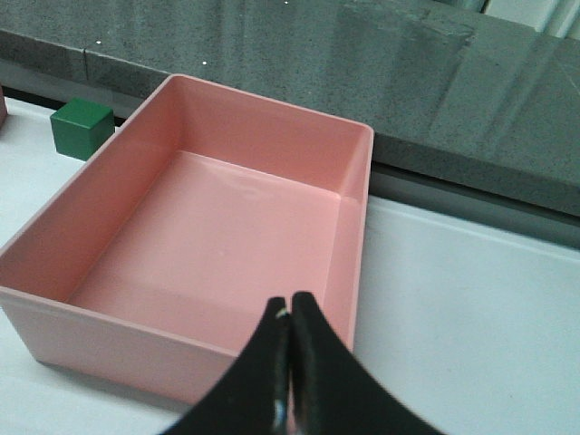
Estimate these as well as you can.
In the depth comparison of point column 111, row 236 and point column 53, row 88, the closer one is point column 111, row 236.
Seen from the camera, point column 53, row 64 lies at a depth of 53.7 cm.
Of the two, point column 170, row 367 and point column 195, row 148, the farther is point column 195, row 148.
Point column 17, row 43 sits 52.6 cm from the camera.
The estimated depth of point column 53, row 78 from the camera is 55.6 cm.
